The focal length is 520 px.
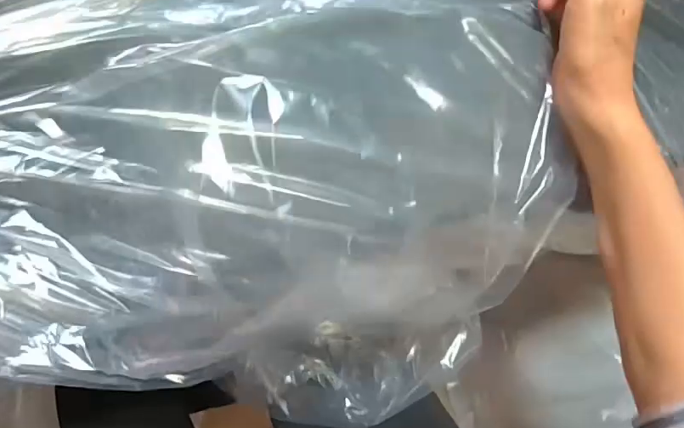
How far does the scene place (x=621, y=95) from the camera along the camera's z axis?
264 mm

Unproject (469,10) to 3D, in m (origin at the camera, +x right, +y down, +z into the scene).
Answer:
(0.086, -0.142, 0.335)

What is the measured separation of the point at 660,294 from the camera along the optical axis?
263mm

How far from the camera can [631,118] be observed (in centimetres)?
26.5

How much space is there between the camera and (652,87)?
1.129ft

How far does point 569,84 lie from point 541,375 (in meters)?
0.668

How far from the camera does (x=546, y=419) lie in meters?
0.786

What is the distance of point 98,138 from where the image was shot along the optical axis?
0.272 m

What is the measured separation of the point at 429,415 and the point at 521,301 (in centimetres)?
49.9

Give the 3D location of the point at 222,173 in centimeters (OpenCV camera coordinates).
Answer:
(-6.6, -2.3, 28.2)

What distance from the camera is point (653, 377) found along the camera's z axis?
10.89 inches

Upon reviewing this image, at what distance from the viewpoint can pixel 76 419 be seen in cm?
41.9

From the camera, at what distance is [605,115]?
0.266m

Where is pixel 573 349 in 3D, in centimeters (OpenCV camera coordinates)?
(37.7, 21.2, 77.0)

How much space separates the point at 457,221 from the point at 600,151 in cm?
9.7
